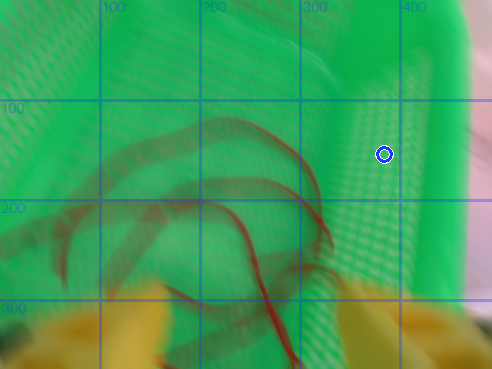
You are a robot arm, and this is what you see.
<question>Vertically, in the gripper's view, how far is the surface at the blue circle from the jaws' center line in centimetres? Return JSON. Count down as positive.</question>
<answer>{"down_cm": -0.4}</answer>
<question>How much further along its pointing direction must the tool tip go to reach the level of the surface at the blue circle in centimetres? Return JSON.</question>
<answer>{"answer_cm": 11.9}</answer>
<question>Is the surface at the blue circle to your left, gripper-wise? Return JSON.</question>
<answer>{"answer": false}</answer>
